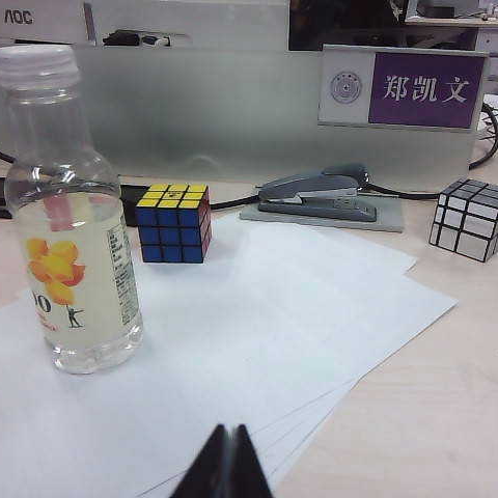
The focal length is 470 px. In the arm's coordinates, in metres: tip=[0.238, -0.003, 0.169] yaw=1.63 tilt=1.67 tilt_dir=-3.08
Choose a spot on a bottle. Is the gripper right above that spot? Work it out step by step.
Bottle: pixel (70, 223)
Where the gripper would land: below the picture
Offset right in the picture ≈ -0.109 m
Offset up in the picture ≈ 0.175 m
Picture right, in the arm's axes = (cos(yaw), sin(yaw)) = (cos(1.63), sin(1.63)) = (-0.059, 0.998)
Picture up, in the arm's axes = (-sin(yaw), cos(yaw)) = (-0.998, -0.059)
Move = offset right × picture right + offset up × picture up = -0.109 × (-0.059, 0.998) + 0.175 × (-0.998, -0.059) = (-0.168, -0.119) m
Goal = tip + move = (0.238, -0.003) + (-0.168, -0.119) = (0.070, -0.122) m
Length of the move = √((-0.168)² + (-0.119)²) = 0.206 m
Lined up (within 0.02 m)? 0.206 ≥ 0.02, so no
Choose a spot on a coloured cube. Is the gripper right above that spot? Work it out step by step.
Coloured cube: pixel (173, 221)
Where the gripper would land: below the picture
Offset right in the picture ≈ -0.087 m
Offset up in the picture ≈ 0.321 m
Picture right, in the arm's axes = (cos(yaw), sin(yaw)) = (cos(1.63), sin(1.63)) = (-0.059, 0.998)
Picture up, in the arm's axes = (-sin(yaw), cos(yaw)) = (-0.998, -0.059)
Move = offset right × picture right + offset up × picture up = -0.087 × (-0.059, 0.998) + 0.321 × (-0.998, -0.059) = (-0.315, -0.106) m
Goal = tip + move = (0.238, -0.003) + (-0.315, -0.106) = (-0.077, -0.109) m
Length of the move = √((-0.315)² + (-0.106)²) = 0.332 m
Lined up (within 0.02 m)? 0.332 ≥ 0.02, so no
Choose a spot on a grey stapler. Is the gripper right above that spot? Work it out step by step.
Grey stapler: pixel (317, 196)
Where the gripper would land: below the picture
Offset right in the picture ≈ 0.050 m
Offset up in the picture ≈ 0.431 m
Picture right, in the arm's axes = (cos(yaw), sin(yaw)) = (cos(1.63), sin(1.63)) = (-0.059, 0.998)
Picture up, in the arm's axes = (-sin(yaw), cos(yaw)) = (-0.998, -0.059)
Move = offset right × picture right + offset up × picture up = 0.050 × (-0.059, 0.998) + 0.431 × (-0.998, -0.059) = (-0.433, 0.024) m
Goal = tip + move = (0.238, -0.003) + (-0.433, 0.024) = (-0.195, 0.021) m
Length of the move = √((-0.433)² + 0.024²) = 0.434 m
Lined up (within 0.02 m)? 0.434 ≥ 0.02, so no
